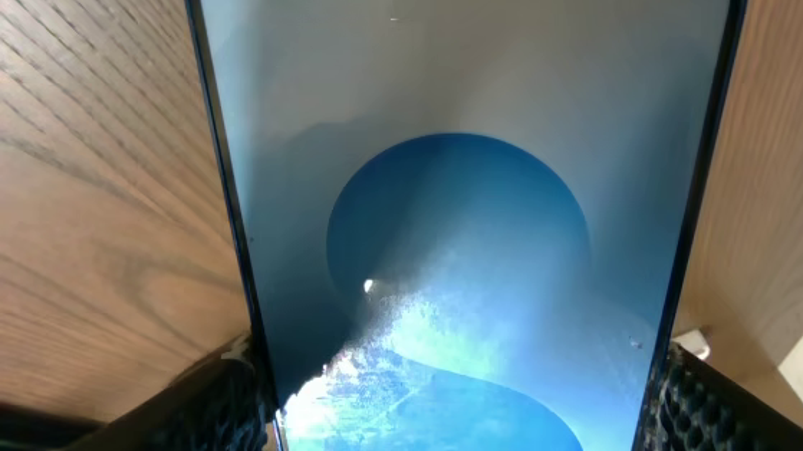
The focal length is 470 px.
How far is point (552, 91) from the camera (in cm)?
6.8
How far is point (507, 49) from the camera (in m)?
0.07
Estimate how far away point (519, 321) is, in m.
0.08
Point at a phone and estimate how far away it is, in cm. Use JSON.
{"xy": [464, 94], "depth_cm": 6.9}
